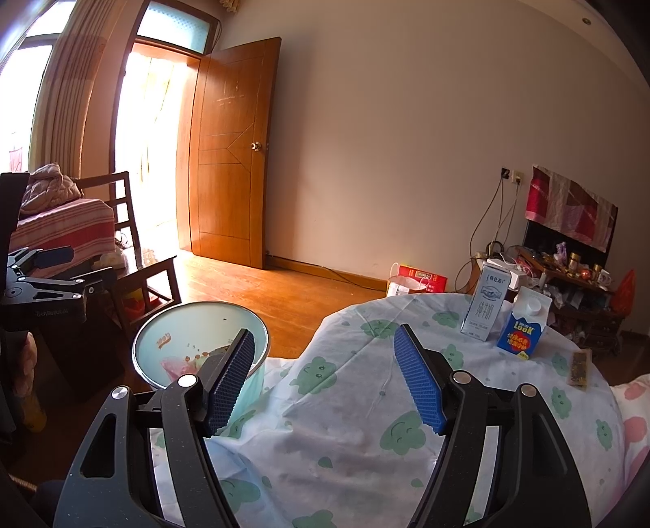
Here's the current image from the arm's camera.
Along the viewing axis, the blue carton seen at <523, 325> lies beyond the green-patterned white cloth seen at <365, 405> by 0.07 meters.
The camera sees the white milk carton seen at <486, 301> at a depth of 0.35 meters.
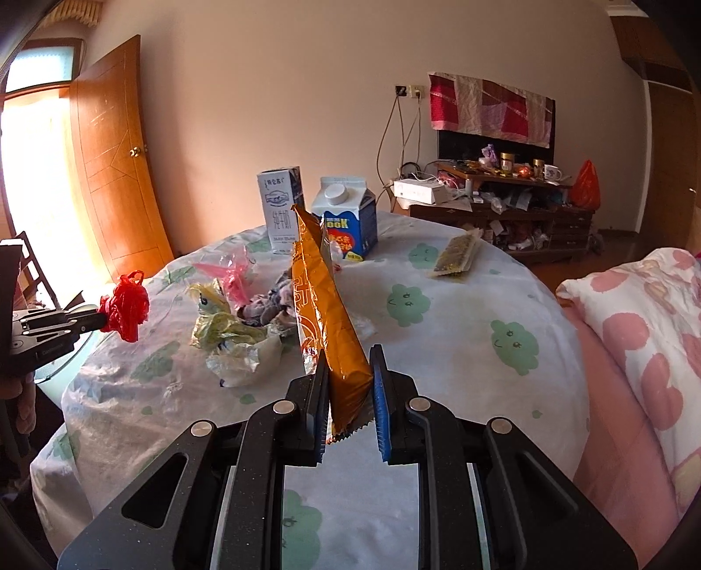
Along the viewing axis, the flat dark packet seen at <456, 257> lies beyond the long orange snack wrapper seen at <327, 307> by 0.19 meters.
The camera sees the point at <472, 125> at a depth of 1.25 meters.
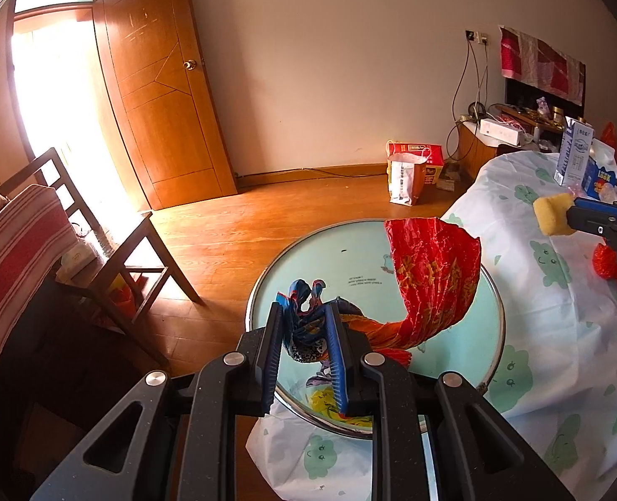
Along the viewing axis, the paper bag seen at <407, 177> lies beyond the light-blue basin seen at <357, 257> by 0.95 meters.
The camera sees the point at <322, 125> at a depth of 1.51 meters.
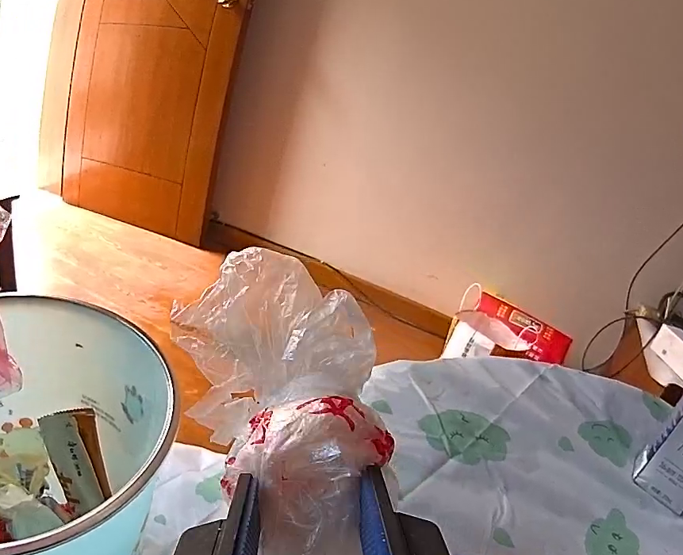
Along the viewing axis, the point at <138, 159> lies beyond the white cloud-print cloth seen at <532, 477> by 1.54 meters.
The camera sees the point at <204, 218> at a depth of 1.81 meters.
